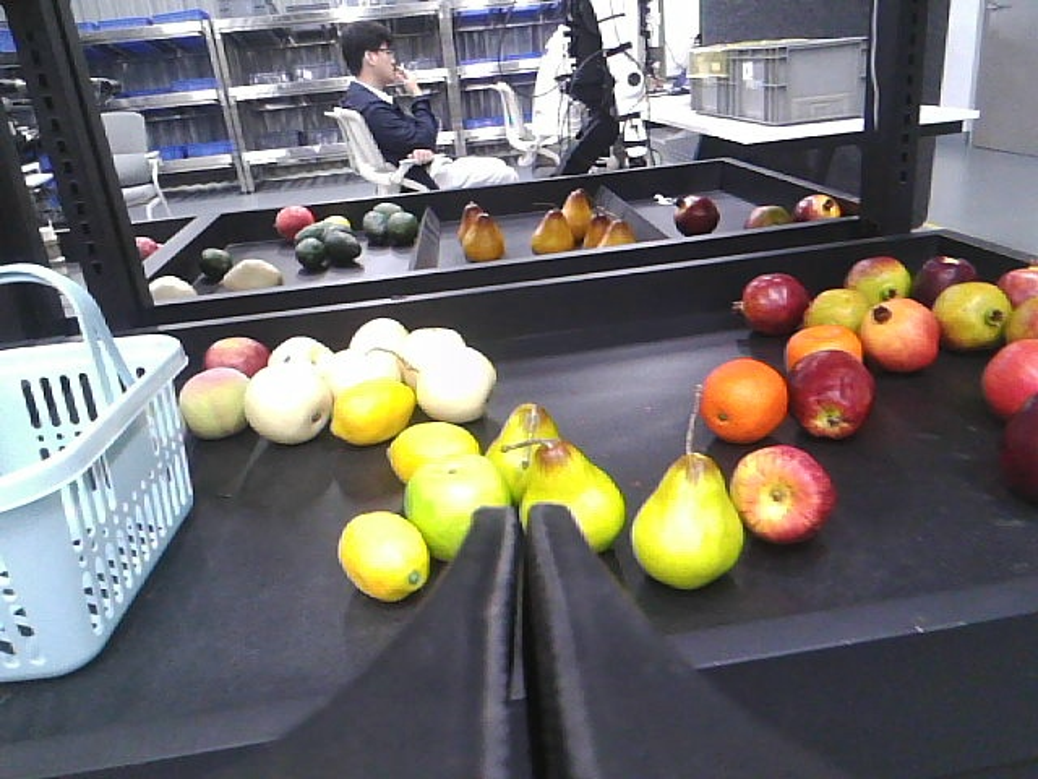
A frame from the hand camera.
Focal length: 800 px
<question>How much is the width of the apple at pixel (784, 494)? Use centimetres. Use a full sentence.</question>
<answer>For the apple at pixel (784, 494), the width is 6.7 centimetres.</answer>
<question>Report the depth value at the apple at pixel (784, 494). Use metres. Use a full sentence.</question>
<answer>The apple at pixel (784, 494) is at a depth of 0.556 metres.</answer>
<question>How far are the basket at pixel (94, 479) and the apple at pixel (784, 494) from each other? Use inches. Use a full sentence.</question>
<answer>A string stretched from the basket at pixel (94, 479) to the apple at pixel (784, 494) would measure 18.2 inches.</answer>
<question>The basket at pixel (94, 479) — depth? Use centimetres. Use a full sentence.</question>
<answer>The distance between the lens and the basket at pixel (94, 479) is 53.3 centimetres.</answer>
